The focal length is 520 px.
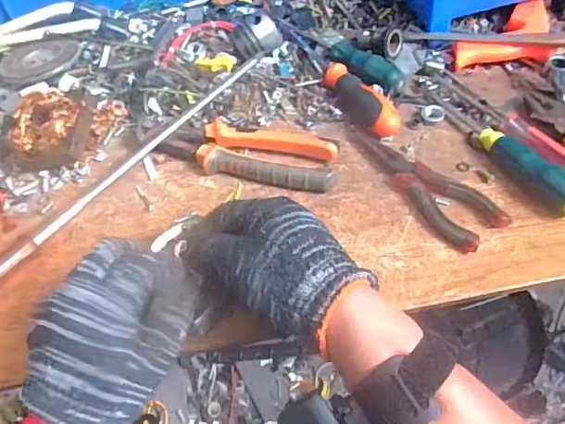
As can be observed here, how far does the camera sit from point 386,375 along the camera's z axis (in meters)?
0.271

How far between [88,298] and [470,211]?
321mm

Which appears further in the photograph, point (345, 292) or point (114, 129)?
point (114, 129)

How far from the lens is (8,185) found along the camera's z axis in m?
0.506

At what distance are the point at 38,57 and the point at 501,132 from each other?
0.493 meters

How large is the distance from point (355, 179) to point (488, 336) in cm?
79.8

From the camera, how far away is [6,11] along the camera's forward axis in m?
0.623

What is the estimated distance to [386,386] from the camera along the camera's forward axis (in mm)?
270

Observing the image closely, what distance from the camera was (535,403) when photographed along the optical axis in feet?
3.435

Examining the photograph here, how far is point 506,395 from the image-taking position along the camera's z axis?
1.062m

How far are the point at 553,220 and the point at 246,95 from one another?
32.3 centimetres

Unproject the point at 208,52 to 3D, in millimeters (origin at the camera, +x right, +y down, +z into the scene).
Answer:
(-85, -185, 607)

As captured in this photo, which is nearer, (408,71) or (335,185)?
(335,185)

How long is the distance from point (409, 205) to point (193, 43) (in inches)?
12.58

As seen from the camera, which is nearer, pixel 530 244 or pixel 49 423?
pixel 49 423

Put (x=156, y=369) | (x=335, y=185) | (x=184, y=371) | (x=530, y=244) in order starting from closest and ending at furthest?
1. (x=156, y=369)
2. (x=530, y=244)
3. (x=335, y=185)
4. (x=184, y=371)

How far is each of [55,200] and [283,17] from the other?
0.335m

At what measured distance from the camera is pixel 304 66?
58.0 centimetres

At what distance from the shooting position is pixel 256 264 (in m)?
0.316

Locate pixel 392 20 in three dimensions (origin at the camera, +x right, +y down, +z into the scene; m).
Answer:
(0.129, -0.225, 0.616)

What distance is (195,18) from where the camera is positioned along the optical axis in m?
0.626

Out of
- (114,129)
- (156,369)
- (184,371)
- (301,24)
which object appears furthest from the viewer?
(184,371)

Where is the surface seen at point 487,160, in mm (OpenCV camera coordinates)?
(190, -48, 485)
